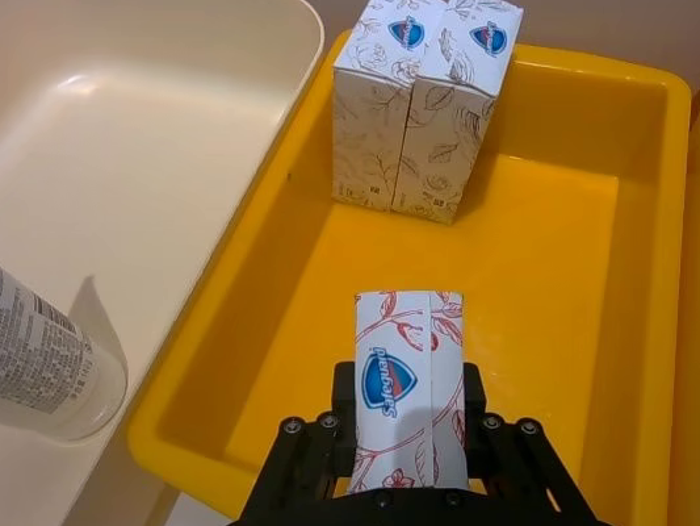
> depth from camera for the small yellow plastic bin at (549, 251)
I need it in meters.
Around 0.280 metres
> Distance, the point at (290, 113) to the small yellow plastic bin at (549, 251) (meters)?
Around 0.155 metres
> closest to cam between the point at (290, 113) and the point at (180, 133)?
The point at (290, 113)
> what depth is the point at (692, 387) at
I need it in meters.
Around 0.157 metres
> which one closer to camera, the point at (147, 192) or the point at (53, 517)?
The point at (53, 517)
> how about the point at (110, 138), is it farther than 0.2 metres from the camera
Yes
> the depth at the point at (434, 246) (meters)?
Around 0.289 metres
